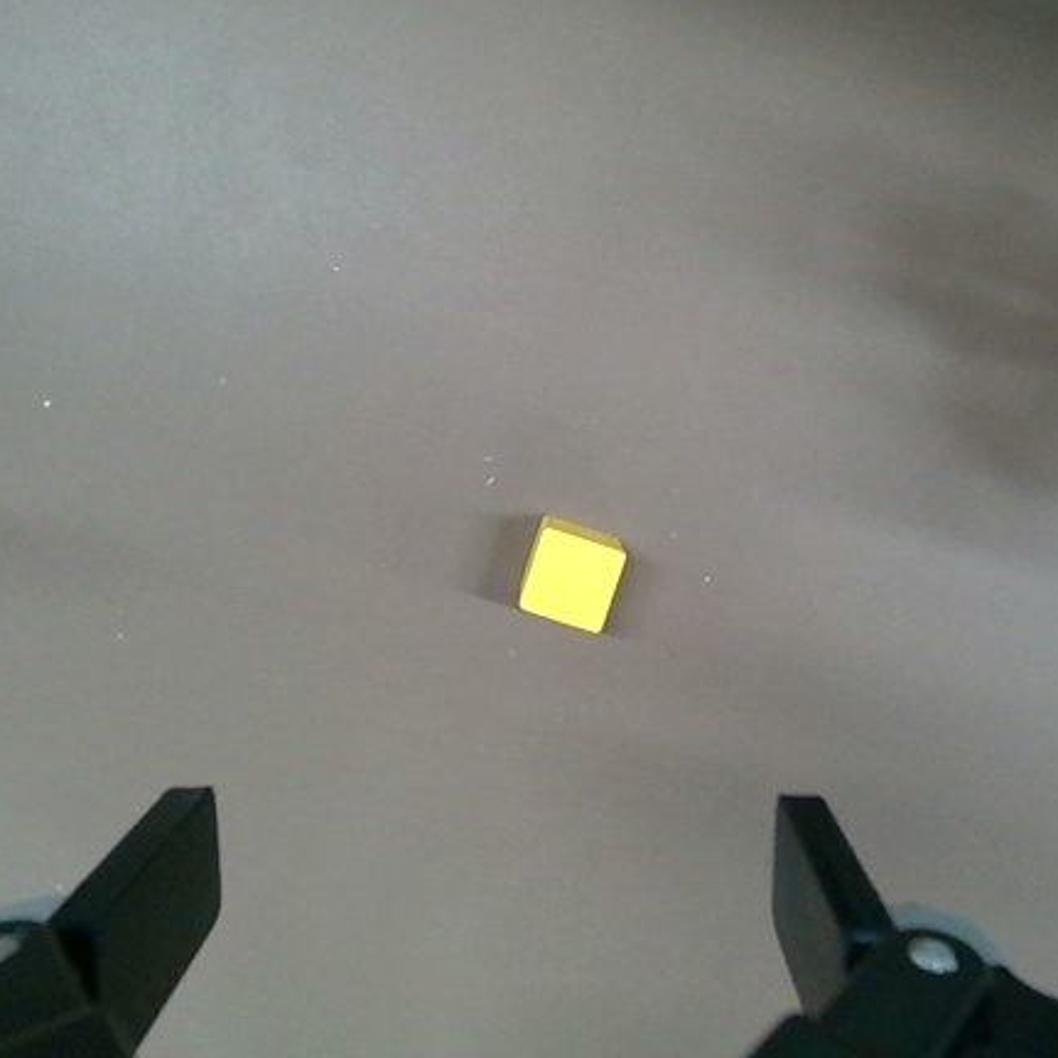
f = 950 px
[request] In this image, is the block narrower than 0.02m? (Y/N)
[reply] N
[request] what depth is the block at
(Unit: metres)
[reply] 0.537
